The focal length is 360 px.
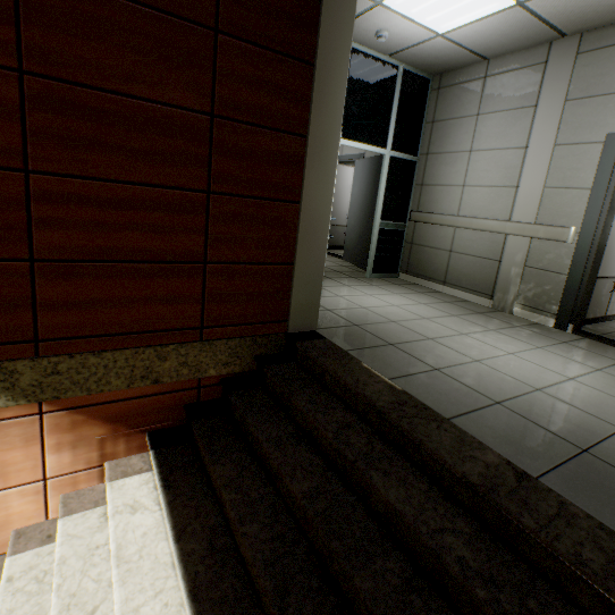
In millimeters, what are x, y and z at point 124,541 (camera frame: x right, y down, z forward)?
(-1040, 1323, 2173)

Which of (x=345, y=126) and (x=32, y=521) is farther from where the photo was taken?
(x=345, y=126)

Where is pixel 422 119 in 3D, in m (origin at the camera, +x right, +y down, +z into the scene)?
(1.88, -3.07, 5.70)

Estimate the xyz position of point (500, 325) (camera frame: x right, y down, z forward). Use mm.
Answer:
(2241, 190, 4168)

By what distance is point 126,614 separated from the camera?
1.83m

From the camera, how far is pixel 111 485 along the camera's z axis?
8.35 ft

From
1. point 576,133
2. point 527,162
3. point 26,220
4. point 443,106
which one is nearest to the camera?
point 26,220

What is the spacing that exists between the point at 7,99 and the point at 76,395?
1.77 m

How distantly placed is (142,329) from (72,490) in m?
1.25

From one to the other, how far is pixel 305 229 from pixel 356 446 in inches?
66.6

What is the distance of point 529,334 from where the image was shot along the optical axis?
3.94 meters

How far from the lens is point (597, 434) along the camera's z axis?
6.98 ft

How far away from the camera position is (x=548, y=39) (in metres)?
4.01

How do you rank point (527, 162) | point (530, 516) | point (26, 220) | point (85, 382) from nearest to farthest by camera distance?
1. point (530, 516)
2. point (26, 220)
3. point (85, 382)
4. point (527, 162)

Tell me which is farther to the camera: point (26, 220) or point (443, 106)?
point (443, 106)

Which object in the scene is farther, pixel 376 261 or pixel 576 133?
pixel 376 261

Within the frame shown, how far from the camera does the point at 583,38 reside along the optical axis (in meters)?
3.80

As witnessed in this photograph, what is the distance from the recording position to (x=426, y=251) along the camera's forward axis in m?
5.89

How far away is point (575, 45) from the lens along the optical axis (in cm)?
385

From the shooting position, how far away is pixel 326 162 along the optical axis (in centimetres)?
286

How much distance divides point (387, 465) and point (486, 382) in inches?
45.1

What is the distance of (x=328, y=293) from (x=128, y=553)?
329 cm

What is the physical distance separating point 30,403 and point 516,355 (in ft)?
12.2
